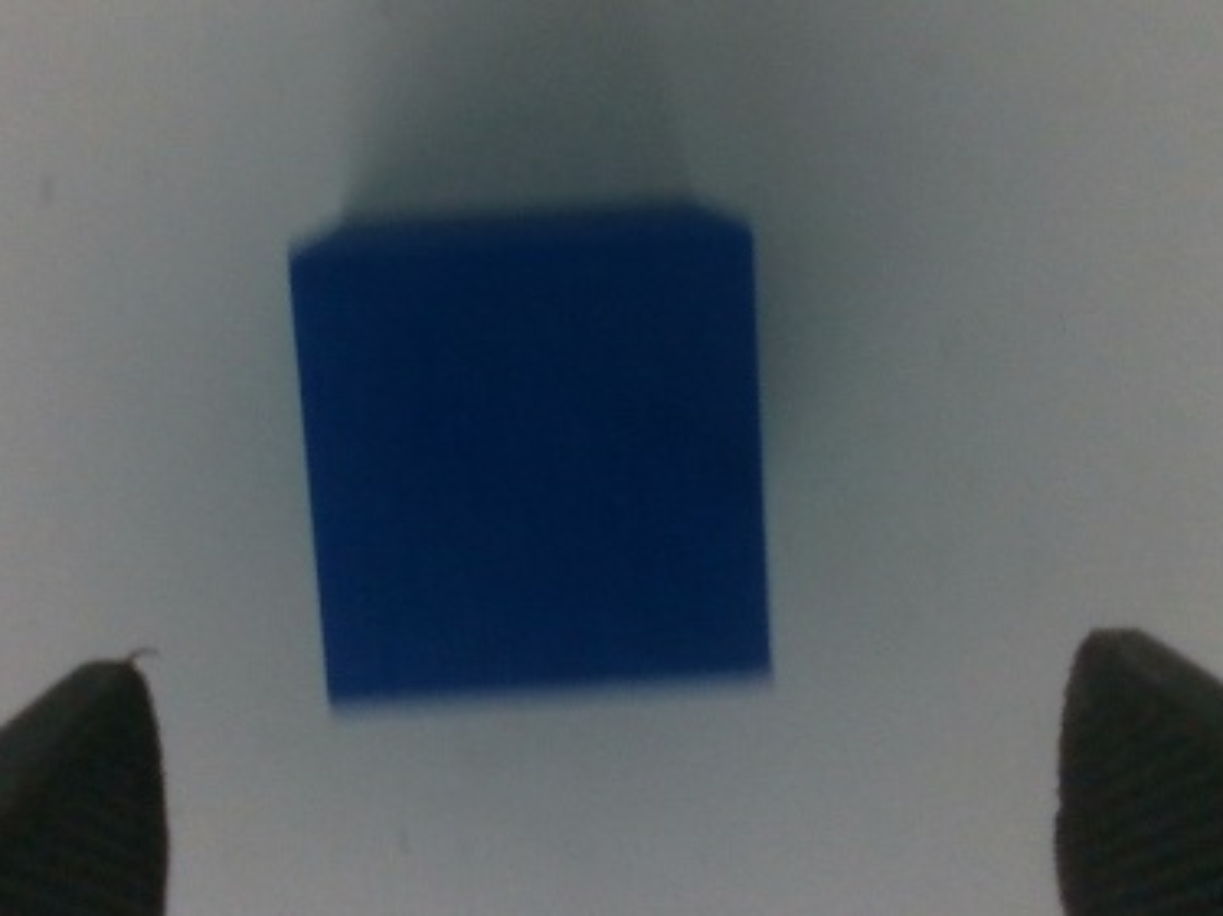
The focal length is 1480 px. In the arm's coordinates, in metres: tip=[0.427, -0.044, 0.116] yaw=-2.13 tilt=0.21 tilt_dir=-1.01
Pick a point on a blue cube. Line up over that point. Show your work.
Blue cube: at (534, 456)
Where the gripper would land: (555, 581)
Offset right in the picture ≈ -0.002 m
Offset up in the picture ≈ 0.014 m
Picture right, in the arm's axes = (cos(yaw), sin(yaw)) = (cos(-2.13), sin(-2.13)) = (-0.531, -0.848)
Picture up, in the arm's axes = (-sin(yaw), cos(yaw)) = (0.848, -0.531)
Move = offset right · picture right + offset up · picture up = -0.002 · (-0.531, -0.848) + 0.014 · (0.848, -0.531) = (0.013, -0.006) m
New position = tip + move = (0.427, -0.044) + (0.013, -0.006) = (0.440, -0.050) m
Length of the move = √(0.013² + (-0.006)²) = 0.014 m
Lined up to begin with (within 0.02 m)? 0.014 < 0.02, so yes
